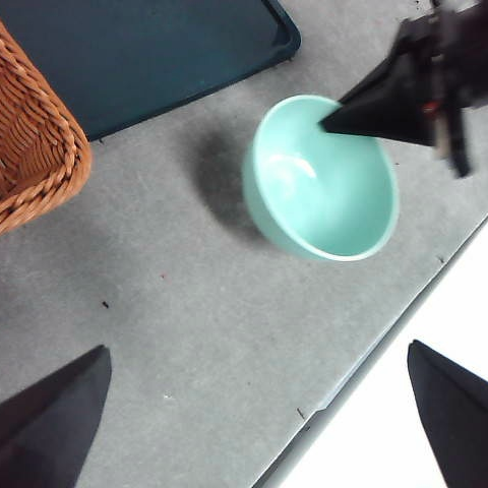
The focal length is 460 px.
1. How far forward until the jaws are level with the wicker basket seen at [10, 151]?
18.7 cm
2. what's the side-to-side gap from the fingers to the wicker basket
15.7 cm left
3. Tell me the up/down offset of the wicker basket relative to the end effector's line of sight in the wrist image.
2.4 cm up
